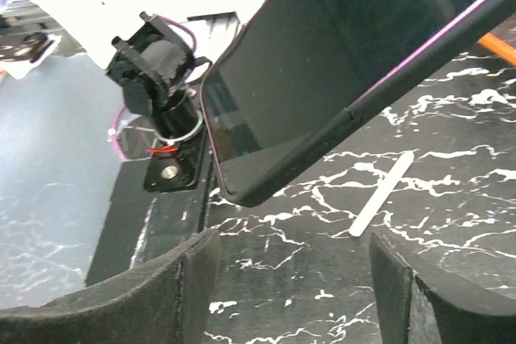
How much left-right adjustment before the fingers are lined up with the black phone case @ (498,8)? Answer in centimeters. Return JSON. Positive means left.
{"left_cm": -5.6}

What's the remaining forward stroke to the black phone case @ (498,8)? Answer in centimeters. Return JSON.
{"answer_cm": 1.3}

